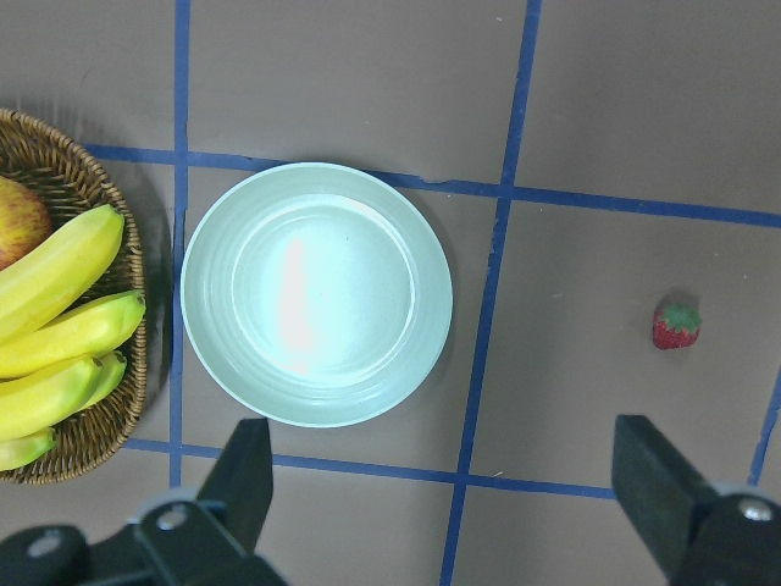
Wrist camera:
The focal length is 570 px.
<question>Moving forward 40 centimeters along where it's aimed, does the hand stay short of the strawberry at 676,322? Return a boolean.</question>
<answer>false</answer>
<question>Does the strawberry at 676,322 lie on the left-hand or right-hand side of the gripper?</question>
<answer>Right, as far as I can tell.</answer>
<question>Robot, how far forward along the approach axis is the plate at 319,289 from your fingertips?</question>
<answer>That'd be 27.2 centimeters.</answer>
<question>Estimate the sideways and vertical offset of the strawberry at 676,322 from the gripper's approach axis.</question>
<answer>You'd move 18.2 centimeters to the right and 3.6 centimeters down.</answer>
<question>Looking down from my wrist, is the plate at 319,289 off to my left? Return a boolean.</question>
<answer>true</answer>
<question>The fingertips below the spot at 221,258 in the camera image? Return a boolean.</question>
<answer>True.</answer>
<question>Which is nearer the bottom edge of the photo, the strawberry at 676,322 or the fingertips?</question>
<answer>The fingertips are nearer the bottom of the photo than the strawberry at 676,322.</answer>
